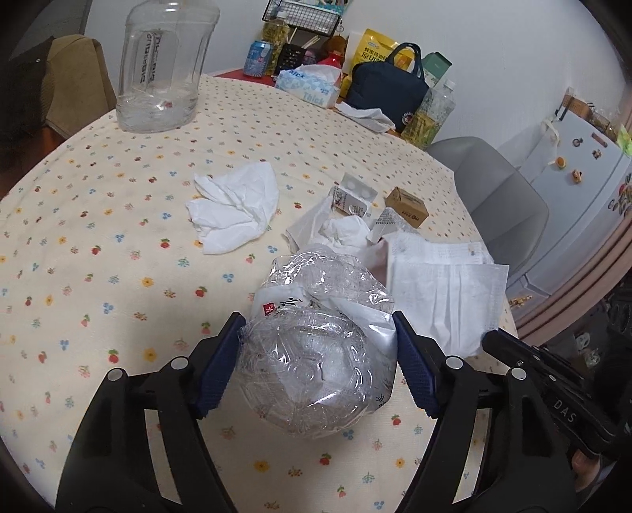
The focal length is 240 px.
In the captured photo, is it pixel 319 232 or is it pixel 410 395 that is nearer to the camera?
pixel 410 395

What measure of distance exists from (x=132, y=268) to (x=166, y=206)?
0.063 meters

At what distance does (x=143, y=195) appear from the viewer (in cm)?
16.4

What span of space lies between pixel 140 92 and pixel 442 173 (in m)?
0.646

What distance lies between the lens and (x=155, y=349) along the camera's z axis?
10.4 cm

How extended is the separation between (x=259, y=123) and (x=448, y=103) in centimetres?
50.4

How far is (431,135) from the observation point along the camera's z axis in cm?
55.9

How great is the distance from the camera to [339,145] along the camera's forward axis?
36.8 cm

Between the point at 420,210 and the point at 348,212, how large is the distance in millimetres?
98

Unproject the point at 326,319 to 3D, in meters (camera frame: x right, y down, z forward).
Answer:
(0.005, 0.029, 0.104)

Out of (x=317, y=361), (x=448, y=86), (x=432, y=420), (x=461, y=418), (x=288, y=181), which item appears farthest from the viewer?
(x=448, y=86)

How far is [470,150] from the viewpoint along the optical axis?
62.6 cm

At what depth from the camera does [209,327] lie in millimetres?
127

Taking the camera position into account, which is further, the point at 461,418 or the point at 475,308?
the point at 475,308

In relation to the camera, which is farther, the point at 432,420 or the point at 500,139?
the point at 500,139

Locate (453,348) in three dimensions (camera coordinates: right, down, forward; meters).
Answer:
(0.097, 0.067, 0.142)

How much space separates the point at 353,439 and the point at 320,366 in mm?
67

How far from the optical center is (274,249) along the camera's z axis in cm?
18.3

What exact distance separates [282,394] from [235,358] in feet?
0.086

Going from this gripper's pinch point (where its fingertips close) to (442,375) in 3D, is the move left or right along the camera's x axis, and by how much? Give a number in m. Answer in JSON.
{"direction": "right", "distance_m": 0.045}

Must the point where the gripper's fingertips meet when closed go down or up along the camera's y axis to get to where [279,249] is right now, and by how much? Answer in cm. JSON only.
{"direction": "up", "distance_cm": 3.7}

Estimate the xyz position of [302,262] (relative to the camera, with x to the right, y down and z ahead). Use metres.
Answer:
(-0.007, 0.005, 0.121)

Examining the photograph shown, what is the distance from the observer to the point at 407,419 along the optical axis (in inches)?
5.11

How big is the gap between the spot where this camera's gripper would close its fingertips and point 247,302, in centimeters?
4.6

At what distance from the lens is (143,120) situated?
0.205 meters

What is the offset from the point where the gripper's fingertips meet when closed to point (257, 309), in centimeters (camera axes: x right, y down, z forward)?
(-2.7, -0.8, -2.0)

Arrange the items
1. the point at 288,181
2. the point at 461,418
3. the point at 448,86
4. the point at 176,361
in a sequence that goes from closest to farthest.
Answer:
1. the point at 461,418
2. the point at 176,361
3. the point at 288,181
4. the point at 448,86
